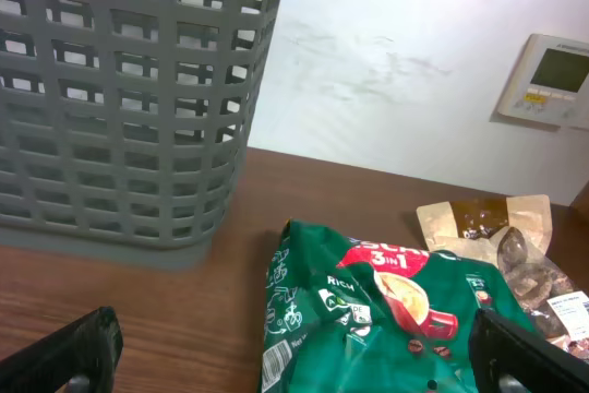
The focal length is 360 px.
**How far should the hand move laterally to line up with the brown snack pouch at (x=517, y=246)? Use a full sentence.**
The lateral move that lines the hand up with the brown snack pouch at (x=517, y=246) is 25.7 centimetres right.

**How far forward is the brown snack pouch at (x=517, y=246), measured from the fingertips along where the gripper points? Use a full sentence.**
The fingertips would draw even with the brown snack pouch at (x=517, y=246) after a forward move of 27.9 centimetres.

